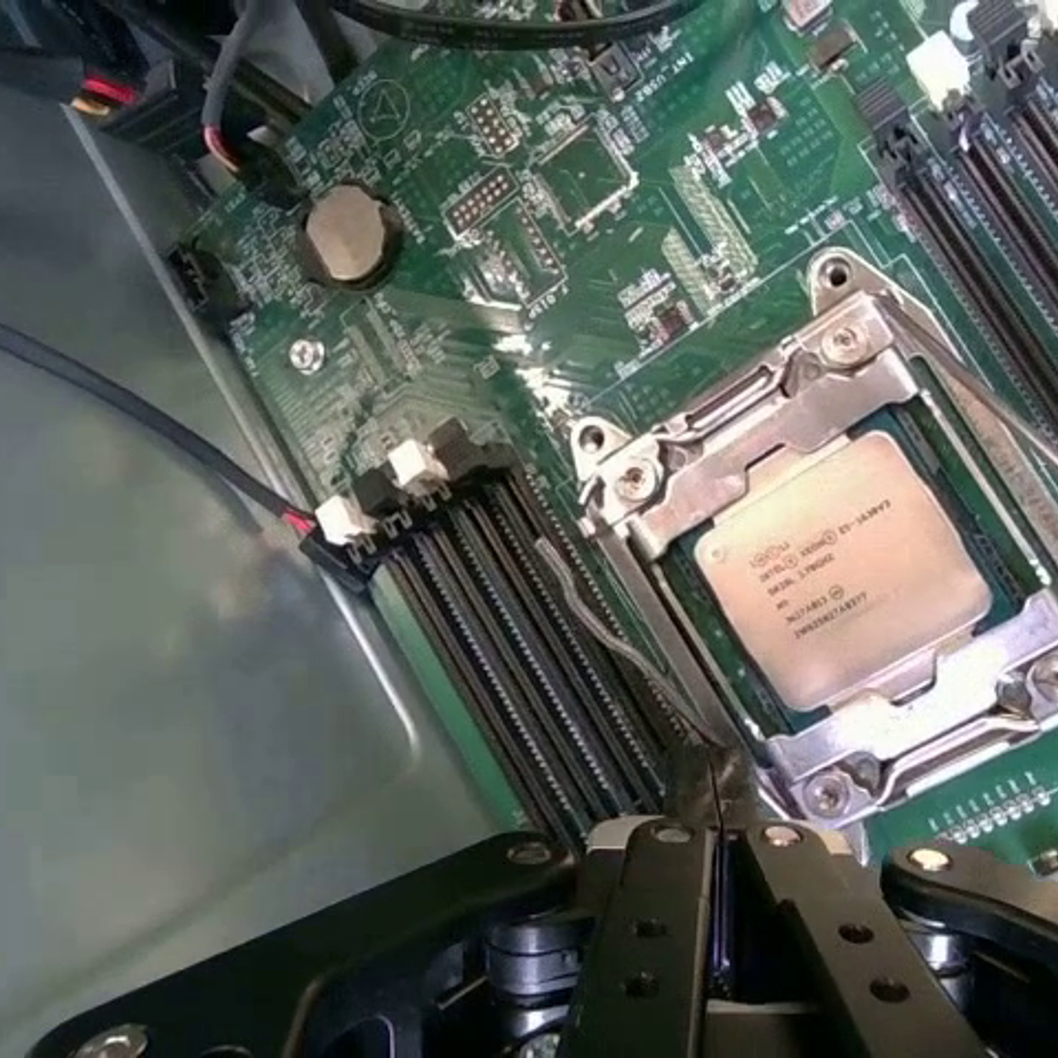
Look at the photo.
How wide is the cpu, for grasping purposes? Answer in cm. The span of the cpu from edge to edge is 4.2 centimeters.
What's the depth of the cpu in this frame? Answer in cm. Along the camera's viewing axis, the cpu is 15.5 centimeters out.
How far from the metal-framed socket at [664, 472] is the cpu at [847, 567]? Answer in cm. The cpu and the metal-framed socket sit about 3.8 centimeters from each other.
